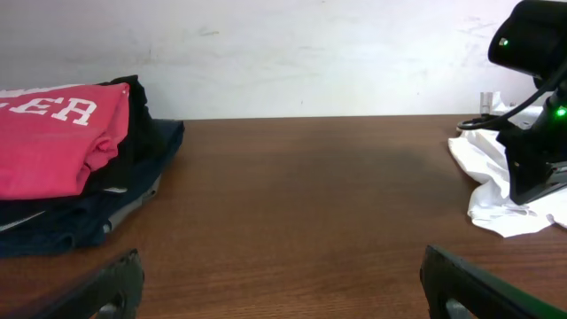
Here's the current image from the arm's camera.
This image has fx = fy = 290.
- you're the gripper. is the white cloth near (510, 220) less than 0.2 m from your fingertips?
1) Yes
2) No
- 2) No
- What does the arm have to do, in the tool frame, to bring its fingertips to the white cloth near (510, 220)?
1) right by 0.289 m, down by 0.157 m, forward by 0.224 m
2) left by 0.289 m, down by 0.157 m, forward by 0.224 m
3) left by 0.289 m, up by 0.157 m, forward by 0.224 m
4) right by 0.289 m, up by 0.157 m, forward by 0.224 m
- 1) right by 0.289 m, down by 0.157 m, forward by 0.224 m
